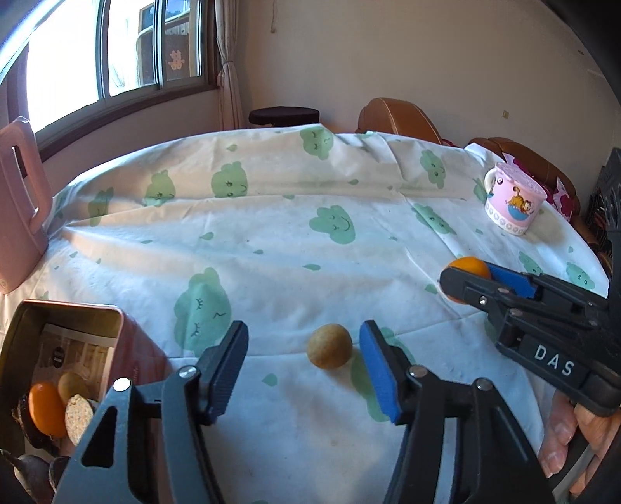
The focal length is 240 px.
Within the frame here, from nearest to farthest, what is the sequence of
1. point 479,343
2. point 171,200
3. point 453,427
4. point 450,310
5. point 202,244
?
point 453,427
point 479,343
point 450,310
point 202,244
point 171,200

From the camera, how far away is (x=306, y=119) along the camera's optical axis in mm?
1632

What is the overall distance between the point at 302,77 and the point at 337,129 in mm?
640

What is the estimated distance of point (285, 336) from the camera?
144 mm

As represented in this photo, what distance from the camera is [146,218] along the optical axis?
22.1 centimetres

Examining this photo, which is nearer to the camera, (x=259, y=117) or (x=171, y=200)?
(x=171, y=200)

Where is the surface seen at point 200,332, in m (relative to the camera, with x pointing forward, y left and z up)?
(0.141, 0.068, -0.044)

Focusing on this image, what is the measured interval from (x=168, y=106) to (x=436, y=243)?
69.26 inches

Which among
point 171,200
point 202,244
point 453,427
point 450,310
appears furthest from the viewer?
point 171,200

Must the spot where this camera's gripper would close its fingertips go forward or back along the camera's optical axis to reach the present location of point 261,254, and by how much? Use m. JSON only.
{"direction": "forward", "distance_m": 0.067}

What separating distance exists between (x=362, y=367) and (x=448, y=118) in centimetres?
263.7

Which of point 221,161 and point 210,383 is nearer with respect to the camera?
point 210,383

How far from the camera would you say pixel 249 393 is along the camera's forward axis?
11.6 cm

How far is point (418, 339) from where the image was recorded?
0.468ft

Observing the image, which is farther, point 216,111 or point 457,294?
point 216,111

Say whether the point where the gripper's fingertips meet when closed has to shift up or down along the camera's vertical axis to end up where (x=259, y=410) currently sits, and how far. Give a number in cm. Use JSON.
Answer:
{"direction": "down", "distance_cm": 4.4}

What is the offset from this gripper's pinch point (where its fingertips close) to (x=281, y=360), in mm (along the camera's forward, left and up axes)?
(2, 13, -22)

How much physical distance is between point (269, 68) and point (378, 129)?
1401 mm

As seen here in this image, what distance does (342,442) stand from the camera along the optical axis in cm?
9.9

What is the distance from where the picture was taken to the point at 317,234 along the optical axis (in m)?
0.220

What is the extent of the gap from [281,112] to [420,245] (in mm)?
1919

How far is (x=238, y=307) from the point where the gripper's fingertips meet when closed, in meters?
0.052

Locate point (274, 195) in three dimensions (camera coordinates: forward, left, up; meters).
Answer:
(0.260, 0.033, 0.080)

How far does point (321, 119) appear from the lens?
202.1 centimetres

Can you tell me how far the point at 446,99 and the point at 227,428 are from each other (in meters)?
2.694

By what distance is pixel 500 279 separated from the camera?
0.126m

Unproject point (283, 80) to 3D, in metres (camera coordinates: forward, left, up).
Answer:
(1.764, 0.198, 1.783)
